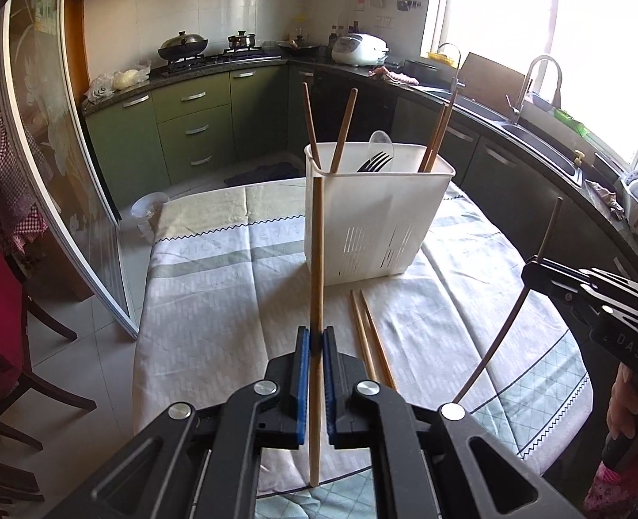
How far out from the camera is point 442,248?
390mm

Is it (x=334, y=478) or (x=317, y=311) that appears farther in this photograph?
(x=334, y=478)

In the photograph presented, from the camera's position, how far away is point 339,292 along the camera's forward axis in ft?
1.056

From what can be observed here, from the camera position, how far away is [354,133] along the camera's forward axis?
50.05 inches

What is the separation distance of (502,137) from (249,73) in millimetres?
1379

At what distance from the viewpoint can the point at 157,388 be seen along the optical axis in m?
0.220

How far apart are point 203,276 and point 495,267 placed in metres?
0.436

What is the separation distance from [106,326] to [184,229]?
3.322ft

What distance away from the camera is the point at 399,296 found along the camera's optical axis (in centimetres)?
32.5

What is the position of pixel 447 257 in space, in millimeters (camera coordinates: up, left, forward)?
(4, -193, 377)

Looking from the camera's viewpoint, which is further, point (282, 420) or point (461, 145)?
point (461, 145)

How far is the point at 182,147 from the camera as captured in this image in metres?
1.393

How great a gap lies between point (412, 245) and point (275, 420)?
0.274 meters

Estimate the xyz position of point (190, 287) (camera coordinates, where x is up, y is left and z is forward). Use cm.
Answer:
(-3.4, 15.9, 30.9)

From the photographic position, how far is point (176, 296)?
29.8 cm

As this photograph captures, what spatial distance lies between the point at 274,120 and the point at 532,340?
5.998 ft

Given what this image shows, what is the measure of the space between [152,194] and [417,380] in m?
1.545

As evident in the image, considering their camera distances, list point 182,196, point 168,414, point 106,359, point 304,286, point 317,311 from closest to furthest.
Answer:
1. point 168,414
2. point 317,311
3. point 304,286
4. point 106,359
5. point 182,196

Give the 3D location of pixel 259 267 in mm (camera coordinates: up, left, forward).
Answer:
(-10, 75, 338)

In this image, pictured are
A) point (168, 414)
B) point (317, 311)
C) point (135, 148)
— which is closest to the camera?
point (168, 414)

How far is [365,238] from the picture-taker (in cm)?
27.5

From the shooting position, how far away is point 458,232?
1.389 feet

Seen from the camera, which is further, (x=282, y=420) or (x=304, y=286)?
(x=304, y=286)
